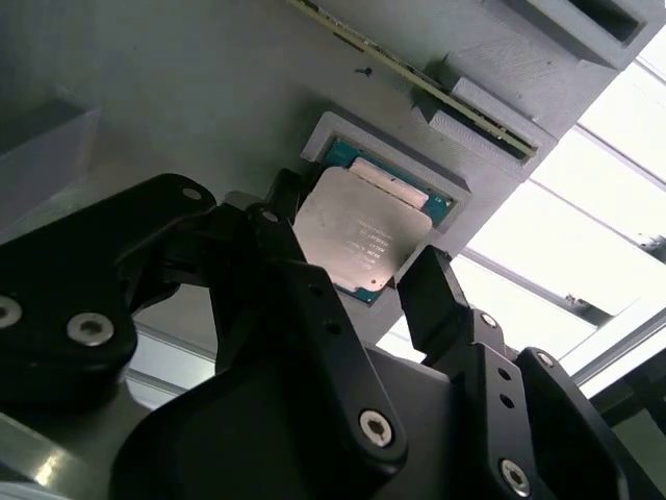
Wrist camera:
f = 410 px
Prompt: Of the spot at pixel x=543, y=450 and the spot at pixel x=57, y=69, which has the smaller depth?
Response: The spot at pixel x=543, y=450.

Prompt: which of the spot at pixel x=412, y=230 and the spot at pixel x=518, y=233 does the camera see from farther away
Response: The spot at pixel x=518, y=233.

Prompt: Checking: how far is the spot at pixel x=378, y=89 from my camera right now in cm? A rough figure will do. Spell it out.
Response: Thirteen centimetres.

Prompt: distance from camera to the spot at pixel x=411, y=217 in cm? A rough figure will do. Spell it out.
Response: Fourteen centimetres.

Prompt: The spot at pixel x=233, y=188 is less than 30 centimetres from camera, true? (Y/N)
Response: Y.

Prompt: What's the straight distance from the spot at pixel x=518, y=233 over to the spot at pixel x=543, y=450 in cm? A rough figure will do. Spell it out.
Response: Nine centimetres.

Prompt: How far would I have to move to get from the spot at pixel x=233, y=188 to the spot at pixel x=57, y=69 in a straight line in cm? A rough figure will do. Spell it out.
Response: Seven centimetres.

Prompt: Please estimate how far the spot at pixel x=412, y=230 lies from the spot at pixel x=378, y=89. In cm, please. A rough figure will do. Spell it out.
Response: Five centimetres.

